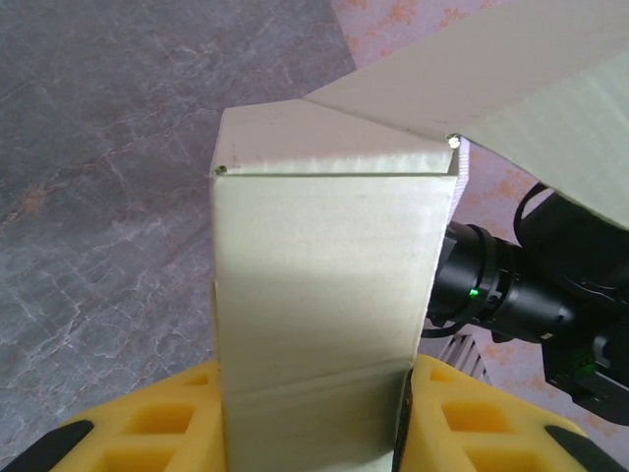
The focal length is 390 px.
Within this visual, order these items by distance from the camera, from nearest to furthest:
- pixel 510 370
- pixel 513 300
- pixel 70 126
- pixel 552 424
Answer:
pixel 552 424 < pixel 513 300 < pixel 70 126 < pixel 510 370

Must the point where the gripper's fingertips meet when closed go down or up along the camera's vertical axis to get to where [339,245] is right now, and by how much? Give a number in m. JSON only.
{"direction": "up", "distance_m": 0.033}

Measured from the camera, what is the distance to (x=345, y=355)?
0.072 m

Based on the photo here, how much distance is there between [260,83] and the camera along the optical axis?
1.501 ft

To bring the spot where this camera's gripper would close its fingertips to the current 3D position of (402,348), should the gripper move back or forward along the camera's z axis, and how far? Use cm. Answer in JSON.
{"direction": "back", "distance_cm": 1.9}

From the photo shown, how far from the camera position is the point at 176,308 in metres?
0.298

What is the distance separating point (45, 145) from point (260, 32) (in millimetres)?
322

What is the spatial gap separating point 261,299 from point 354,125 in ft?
0.119

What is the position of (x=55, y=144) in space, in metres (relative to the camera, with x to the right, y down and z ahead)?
(-0.175, -0.064, 0.263)

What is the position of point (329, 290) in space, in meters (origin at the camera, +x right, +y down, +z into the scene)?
(0.003, 0.009, 0.065)

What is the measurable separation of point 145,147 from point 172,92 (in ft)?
0.228

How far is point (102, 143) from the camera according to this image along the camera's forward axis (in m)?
0.289

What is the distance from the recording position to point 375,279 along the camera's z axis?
6.7 centimetres

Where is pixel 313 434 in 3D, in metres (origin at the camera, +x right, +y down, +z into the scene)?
(0.001, 0.040, 0.078)

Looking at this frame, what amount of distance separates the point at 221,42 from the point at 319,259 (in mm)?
432

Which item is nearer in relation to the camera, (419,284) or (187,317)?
(419,284)

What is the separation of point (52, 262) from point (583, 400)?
0.333 m

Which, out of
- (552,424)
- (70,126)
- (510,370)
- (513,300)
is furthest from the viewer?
(510,370)

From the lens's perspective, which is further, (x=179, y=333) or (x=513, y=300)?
(x=179, y=333)

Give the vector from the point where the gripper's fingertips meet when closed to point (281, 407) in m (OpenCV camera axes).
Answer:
(-0.007, -0.002, -0.020)

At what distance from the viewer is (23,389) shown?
21.5 cm

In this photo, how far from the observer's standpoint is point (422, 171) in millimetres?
61

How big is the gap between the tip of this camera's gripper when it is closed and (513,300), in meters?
0.166

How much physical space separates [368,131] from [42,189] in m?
0.259

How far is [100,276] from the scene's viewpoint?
0.862 ft

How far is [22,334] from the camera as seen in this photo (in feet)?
0.726

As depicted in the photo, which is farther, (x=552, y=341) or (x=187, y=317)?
(x=187, y=317)
